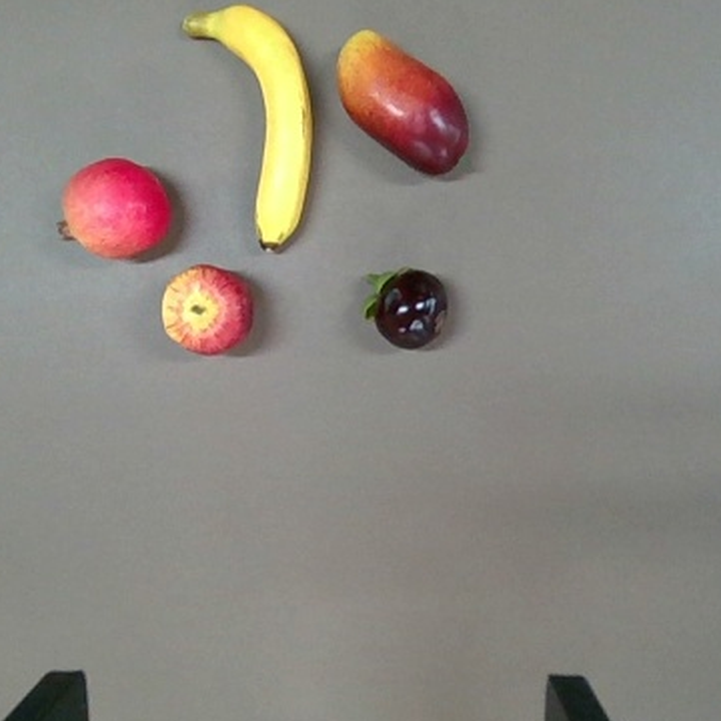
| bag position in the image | bag not visible |
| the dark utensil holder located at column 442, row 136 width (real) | dark utensil holder not visible |
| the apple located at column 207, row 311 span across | 0.069 m |
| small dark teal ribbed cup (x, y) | not in view |
